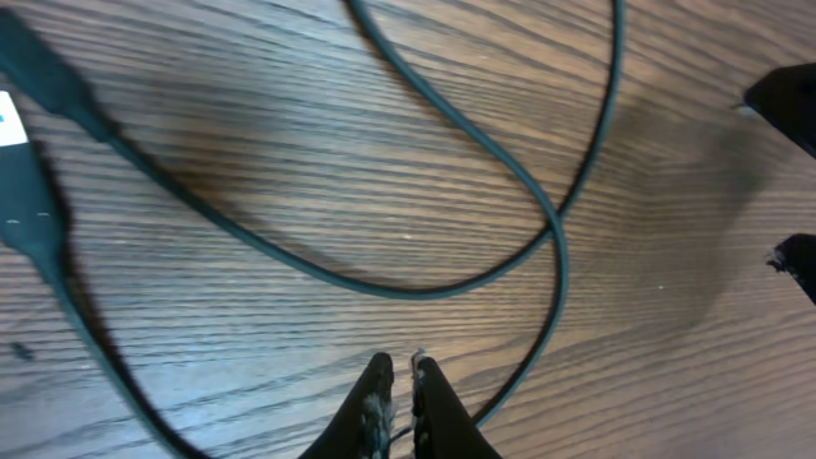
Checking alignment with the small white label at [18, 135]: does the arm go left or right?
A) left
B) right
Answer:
A) left
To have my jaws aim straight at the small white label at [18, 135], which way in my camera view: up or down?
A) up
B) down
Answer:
A) up
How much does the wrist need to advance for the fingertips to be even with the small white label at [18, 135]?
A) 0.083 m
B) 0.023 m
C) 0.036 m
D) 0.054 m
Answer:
C) 0.036 m
